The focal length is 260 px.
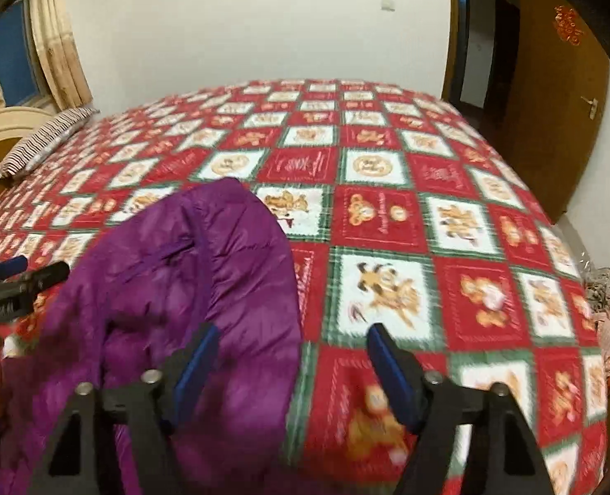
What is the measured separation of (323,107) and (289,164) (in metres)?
0.275

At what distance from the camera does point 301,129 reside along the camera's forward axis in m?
0.413

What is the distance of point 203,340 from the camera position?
0.092 metres

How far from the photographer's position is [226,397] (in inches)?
4.67

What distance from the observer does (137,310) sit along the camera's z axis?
0.153m

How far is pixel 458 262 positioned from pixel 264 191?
0.225 metres

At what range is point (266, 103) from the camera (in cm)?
55.4

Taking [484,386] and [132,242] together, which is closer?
[484,386]

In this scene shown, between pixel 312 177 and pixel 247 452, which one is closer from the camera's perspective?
pixel 247 452

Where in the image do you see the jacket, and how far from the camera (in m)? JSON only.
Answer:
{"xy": [198, 276], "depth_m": 0.170}

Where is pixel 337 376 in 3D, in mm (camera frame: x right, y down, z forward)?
(23, 86, 154)

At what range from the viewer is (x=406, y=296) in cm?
19.3

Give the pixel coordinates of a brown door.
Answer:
(554, 115)

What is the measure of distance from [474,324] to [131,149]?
654mm

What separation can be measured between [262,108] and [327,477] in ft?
2.088

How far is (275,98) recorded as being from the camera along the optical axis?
58.4 cm

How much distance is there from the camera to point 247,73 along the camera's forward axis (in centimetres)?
139.7

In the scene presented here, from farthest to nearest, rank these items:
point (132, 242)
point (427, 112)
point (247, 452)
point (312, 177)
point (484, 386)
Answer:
1. point (427, 112)
2. point (312, 177)
3. point (132, 242)
4. point (484, 386)
5. point (247, 452)

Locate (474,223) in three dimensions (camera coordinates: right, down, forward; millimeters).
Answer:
(198, -30, 246)
